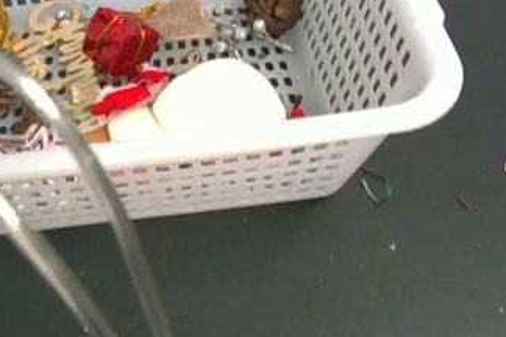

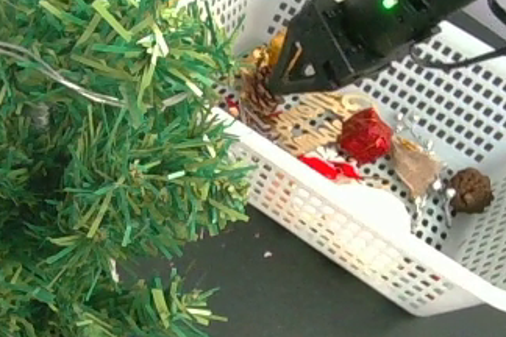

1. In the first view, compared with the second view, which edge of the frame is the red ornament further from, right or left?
Right.
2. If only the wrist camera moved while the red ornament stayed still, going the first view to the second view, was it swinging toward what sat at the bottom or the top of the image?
The top.
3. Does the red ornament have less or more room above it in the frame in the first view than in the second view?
Less.
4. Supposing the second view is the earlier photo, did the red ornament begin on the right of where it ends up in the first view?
Yes.
